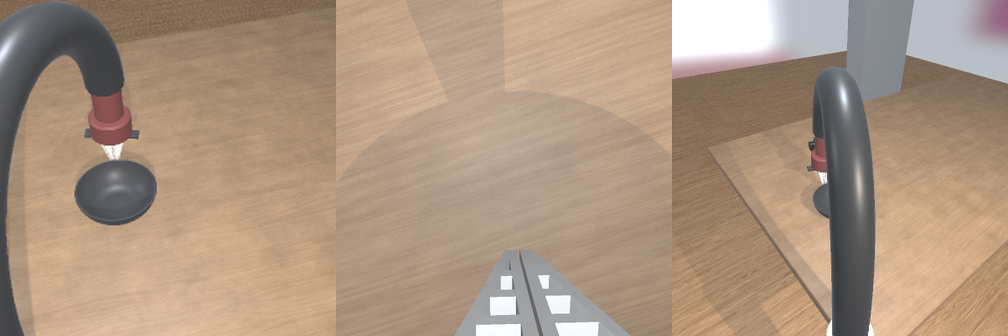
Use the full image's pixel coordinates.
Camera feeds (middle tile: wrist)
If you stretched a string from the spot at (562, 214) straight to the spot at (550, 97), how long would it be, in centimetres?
Approx. 4.3 centimetres.

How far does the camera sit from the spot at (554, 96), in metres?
Approx. 0.123 metres.

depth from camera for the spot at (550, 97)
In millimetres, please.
Approx. 123 millimetres.

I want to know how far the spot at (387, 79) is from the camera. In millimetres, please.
Approx. 120 millimetres.

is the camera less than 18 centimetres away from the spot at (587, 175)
Yep.

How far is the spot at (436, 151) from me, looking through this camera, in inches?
Approx. 4.9 inches.

